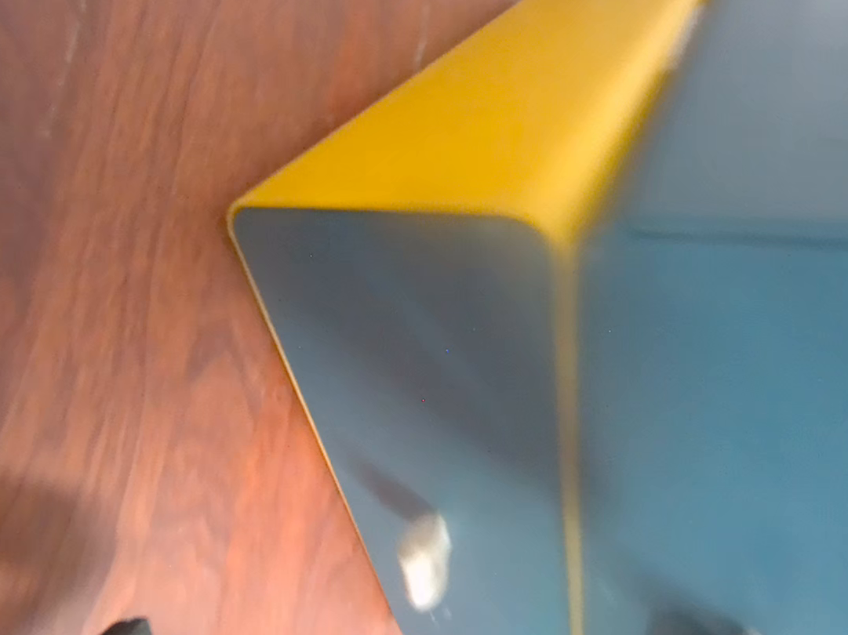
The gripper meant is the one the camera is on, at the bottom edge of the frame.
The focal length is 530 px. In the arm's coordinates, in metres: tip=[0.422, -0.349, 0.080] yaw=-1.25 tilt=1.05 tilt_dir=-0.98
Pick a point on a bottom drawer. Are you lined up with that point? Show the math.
Bottom drawer: at (421, 379)
Where the gripper would land, going straight down: (196, 533)
Gap right in the picture ≈ 0.021 m
Gap up in the picture ≈ 0.037 m
Picture right, in the arm's axes = (cos(yaw), sin(yaw)) = (cos(-1.25), sin(-1.25)) = (0.315, -0.949)
Picture up, in the arm's axes = (-sin(yaw), cos(yaw)) = (0.949, 0.315)
Move = gap right · picture right + gap up · picture up = 0.021 · (0.315, -0.949) + 0.037 · (0.949, 0.315) = (0.042, -0.008) m
Goal = tip + move = (0.422, -0.349) + (0.042, -0.008) = (0.464, -0.357) m
Length of the move = √(0.042² + (-0.008)²) = 0.043 m
Lined up (within 0.02 m)? 0.043 ≥ 0.02, so no
